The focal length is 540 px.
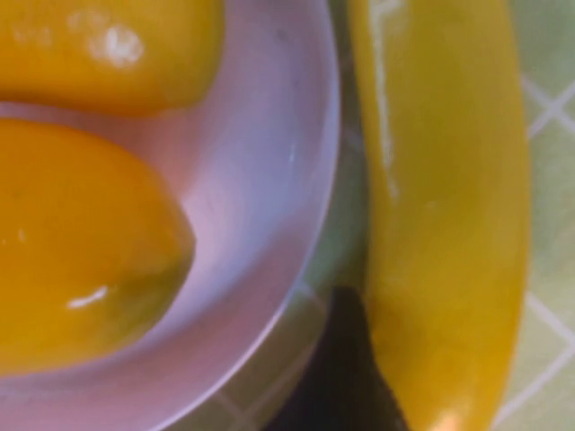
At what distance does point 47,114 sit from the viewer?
5.87 inches

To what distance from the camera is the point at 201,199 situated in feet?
0.488

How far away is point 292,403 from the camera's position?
78 millimetres

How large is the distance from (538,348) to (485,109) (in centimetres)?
7.2

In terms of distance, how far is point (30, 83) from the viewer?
113 mm

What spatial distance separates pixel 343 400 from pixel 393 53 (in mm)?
74

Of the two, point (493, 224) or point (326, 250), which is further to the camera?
point (326, 250)

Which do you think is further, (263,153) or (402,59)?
(263,153)

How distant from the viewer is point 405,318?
12.4 centimetres

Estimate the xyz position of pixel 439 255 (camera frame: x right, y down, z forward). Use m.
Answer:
(0.036, 0.008, 0.121)

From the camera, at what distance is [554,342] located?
0.148m

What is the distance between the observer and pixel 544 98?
0.142 meters

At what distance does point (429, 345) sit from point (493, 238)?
28mm

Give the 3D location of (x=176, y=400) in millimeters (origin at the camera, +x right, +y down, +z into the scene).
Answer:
(-29, 50, 153)

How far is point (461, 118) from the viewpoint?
0.116 m

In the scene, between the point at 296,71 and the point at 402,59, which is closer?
the point at 402,59

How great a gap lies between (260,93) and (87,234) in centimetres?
6.3

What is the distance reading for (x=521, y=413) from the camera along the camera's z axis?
0.151 metres

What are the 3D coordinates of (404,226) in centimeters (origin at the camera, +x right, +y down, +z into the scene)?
(2.8, 0.1, 12.2)

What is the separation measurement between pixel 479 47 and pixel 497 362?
2.75 inches

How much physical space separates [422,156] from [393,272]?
2.7cm
